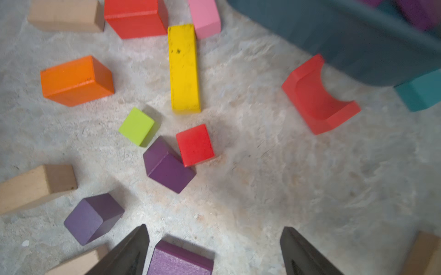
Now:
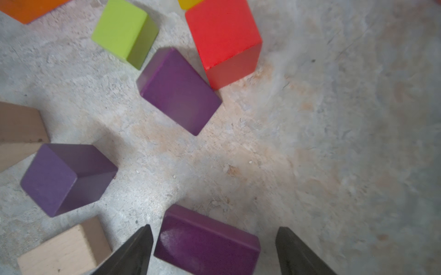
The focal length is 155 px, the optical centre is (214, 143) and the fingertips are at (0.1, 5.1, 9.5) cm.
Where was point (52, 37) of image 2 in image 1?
[88, 118]
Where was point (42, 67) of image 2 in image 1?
[78, 136]
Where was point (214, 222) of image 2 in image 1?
[186, 252]
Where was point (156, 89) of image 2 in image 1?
[157, 173]
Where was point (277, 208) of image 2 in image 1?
[225, 244]
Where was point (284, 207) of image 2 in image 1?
[229, 243]
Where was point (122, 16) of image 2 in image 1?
[139, 121]
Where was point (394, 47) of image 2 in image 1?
[291, 154]
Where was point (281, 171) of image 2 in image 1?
[228, 220]
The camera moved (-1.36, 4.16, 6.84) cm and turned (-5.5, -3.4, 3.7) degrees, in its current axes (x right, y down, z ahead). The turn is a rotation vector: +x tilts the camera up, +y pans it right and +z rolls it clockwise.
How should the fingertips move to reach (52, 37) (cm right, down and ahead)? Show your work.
In image 1: (88, 118)
Lens distortion: small
Corrected for the turn = (88, 118) rotated by (5.5, 3.4, -3.7) degrees = (99, 112)
Shift in y = 112 - 37 = 75 px
Pixels from centre = 112 - 143 = -31 px
Depth = (focal length × move down - pixels from centre × move ahead) / shift = (155 × 4.16 - (-31) × 6.84) / 75 = (644.8 - (-212.04)) / 75 = 856.84 / 75 = 11.4 cm
Right of the camera ≈ -12.0 cm
Down from the camera ≈ -7.3 cm
From the fingertips = (right, down, depth) - fingertips = (-12.0, -7.3, 11.4) - (0.1, 5.1, 9.5) = (-12.1, -12.4, 1.9) cm
Would closing now pinch that exact spot? no
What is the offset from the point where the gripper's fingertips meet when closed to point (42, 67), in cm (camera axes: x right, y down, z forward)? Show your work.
In image 1: (78, 136)
Lens distortion: small
Corrected for the turn = (78, 136) rotated by (5.5, 3.4, -3.7) degrees = (92, 130)
Shift in y = 130 - 67 = 63 px
Pixels from centre = 130 - 143 = -13 px
Depth = (focal length × move down - pixels from centre × move ahead) / shift = (155 × 4.16 - (-13) × 6.84) / 63 = (644.8 - (-88.92)) / 63 = 733.72 / 63 = 11.6 cm
Right of the camera ≈ -13.0 cm
Down from the camera ≈ -5.5 cm
From the fingertips = (right, down, depth) - fingertips = (-13.0, -5.5, 11.6) - (0.1, 5.1, 9.5) = (-13.1, -10.6, 2.1) cm
Would closing now pinch that exact spot? no
